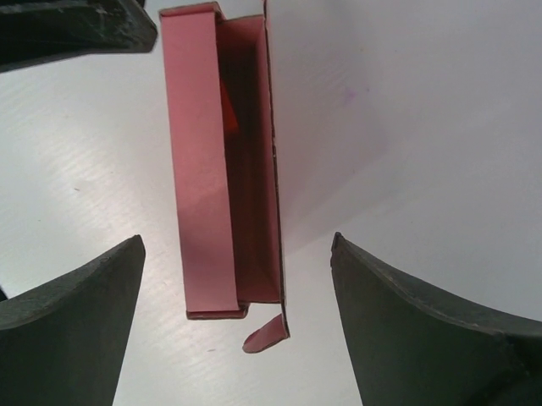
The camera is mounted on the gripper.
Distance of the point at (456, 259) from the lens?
23.2 centimeters

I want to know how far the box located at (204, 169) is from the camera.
14.6 centimeters

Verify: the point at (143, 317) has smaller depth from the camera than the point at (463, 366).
no

